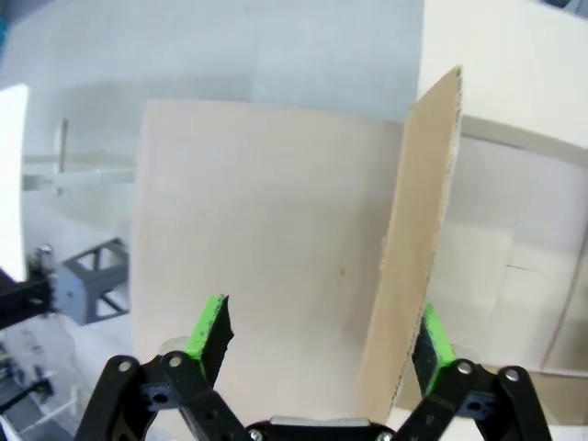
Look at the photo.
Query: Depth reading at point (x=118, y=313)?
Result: Looks like 150.3 centimeters.
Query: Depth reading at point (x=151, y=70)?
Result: Looks like 132.3 centimeters.
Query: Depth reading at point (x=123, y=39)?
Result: Looks like 136.1 centimeters.
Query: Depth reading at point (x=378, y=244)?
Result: Looks like 34.8 centimeters.
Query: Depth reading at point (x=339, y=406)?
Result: Looks like 39.2 centimeters.
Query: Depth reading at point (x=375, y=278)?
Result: Looks like 35.4 centimeters.
